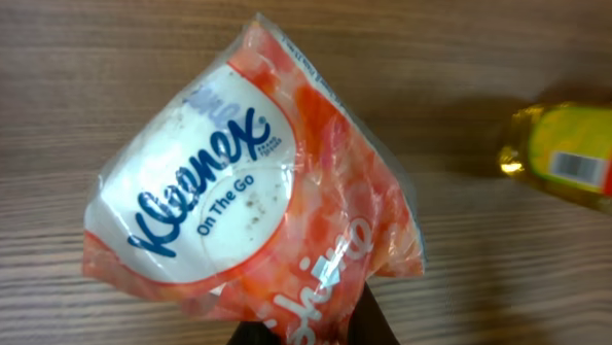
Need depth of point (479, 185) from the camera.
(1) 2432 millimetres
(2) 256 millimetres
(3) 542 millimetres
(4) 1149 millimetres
(2)
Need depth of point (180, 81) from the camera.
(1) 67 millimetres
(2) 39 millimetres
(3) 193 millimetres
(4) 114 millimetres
(3)
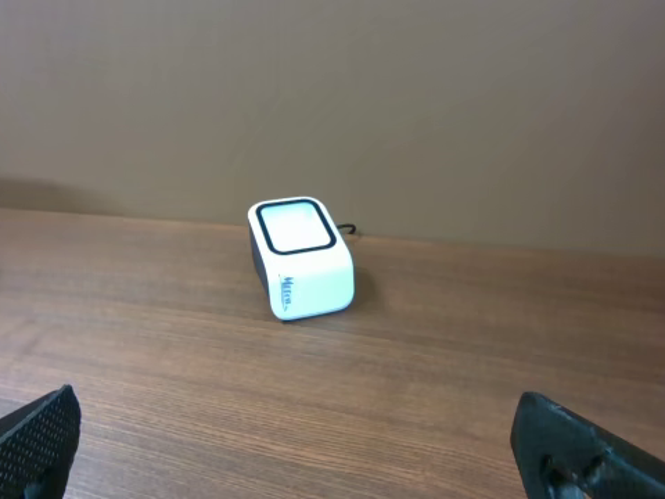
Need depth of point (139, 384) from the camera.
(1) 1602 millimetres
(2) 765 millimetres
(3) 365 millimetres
(3)
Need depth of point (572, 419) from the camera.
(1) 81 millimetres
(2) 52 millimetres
(1)
